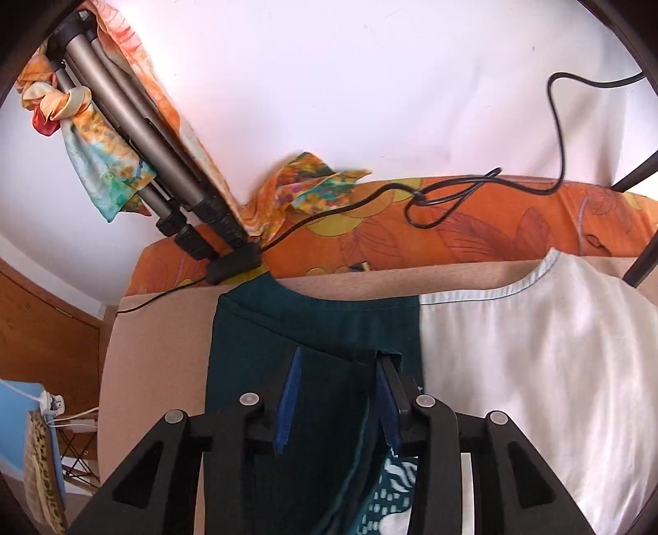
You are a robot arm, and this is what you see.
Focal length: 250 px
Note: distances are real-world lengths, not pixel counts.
Point column 520, row 187 lies at a distance from point column 520, row 332 of about 133mm.
From the lens, point column 501, row 226 is about 156mm away.
Along the depth axis, point column 520, row 187 lies beyond point column 499, row 115 by 57mm.
Point column 443, row 289 is more remote from the camera than point column 520, row 332 by 34mm.
Between point column 243, row 265 and point column 297, row 471, the nearer to the camera turns out to be point column 297, row 471.
